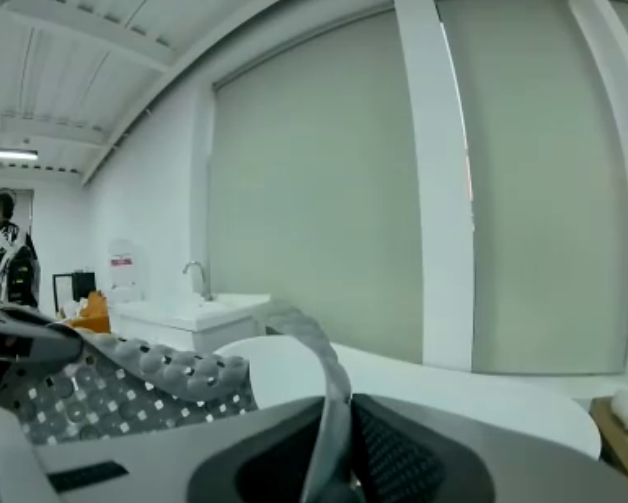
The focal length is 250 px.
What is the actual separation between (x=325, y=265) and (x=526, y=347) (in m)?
1.077

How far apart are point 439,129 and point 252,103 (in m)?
1.351

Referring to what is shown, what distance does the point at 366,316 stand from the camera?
1.215 m

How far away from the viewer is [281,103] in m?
1.527

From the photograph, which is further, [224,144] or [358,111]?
[224,144]

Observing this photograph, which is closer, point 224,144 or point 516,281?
point 516,281

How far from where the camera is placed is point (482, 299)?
36.55 inches

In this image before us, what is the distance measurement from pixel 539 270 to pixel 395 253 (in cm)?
66.4

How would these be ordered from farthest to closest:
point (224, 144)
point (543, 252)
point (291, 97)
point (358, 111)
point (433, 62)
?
point (224, 144) > point (291, 97) > point (358, 111) > point (433, 62) > point (543, 252)

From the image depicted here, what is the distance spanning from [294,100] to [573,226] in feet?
5.487

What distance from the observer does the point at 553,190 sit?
2.522 ft

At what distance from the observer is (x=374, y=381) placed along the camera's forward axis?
3.053 feet

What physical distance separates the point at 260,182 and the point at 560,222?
5.431 feet

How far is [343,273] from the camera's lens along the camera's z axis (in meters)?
1.285

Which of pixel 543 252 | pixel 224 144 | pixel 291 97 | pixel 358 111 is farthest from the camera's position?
pixel 224 144

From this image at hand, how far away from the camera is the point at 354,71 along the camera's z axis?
49.73 inches

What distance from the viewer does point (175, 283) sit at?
72.40 inches

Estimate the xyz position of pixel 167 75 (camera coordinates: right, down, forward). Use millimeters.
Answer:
(-1339, -1563, 1844)

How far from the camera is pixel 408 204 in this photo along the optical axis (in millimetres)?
1114

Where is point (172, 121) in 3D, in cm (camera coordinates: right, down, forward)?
(-127.7, -115.4, 196.9)

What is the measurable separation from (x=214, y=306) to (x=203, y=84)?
1.822 m

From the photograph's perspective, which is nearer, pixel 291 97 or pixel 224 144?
pixel 291 97

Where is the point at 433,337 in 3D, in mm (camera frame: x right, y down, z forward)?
(490, 355, 910)
